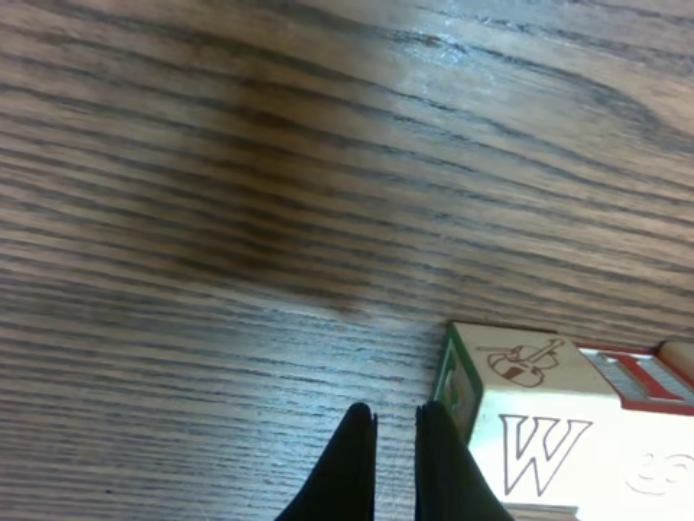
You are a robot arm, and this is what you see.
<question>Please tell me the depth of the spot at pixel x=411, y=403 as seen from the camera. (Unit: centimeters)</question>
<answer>12.4 cm</answer>
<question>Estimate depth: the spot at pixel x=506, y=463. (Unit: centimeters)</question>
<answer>9.4 cm</answer>
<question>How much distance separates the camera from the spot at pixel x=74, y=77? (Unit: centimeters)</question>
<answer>9.7 cm</answer>
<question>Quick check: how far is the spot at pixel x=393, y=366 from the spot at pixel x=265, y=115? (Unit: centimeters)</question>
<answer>6.8 cm</answer>
